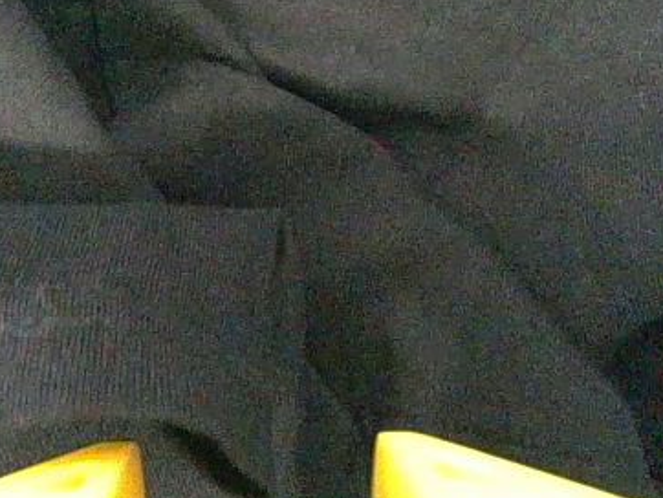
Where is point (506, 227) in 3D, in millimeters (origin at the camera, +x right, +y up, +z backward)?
(34, 4, -147)

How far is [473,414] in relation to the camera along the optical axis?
129 mm

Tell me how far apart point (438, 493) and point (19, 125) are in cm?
9.1

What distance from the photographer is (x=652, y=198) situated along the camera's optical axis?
130 millimetres

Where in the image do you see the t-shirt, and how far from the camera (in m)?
(486, 35), 0.147 m

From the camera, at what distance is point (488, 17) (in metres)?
0.145

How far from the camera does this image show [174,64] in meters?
0.154

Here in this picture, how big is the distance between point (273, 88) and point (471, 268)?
0.055 metres

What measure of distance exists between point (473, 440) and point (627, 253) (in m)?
0.042

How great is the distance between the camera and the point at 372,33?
6.10 inches

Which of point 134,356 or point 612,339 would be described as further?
point 612,339

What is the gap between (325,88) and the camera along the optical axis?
0.159 m

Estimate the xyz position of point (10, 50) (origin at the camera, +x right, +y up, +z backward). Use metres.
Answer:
(-0.055, 0.034, -0.116)

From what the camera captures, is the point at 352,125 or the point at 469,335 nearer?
the point at 469,335

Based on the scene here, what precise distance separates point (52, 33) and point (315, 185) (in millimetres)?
64

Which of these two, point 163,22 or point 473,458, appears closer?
point 473,458

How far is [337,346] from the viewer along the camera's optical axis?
0.145 metres

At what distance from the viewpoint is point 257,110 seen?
149 millimetres
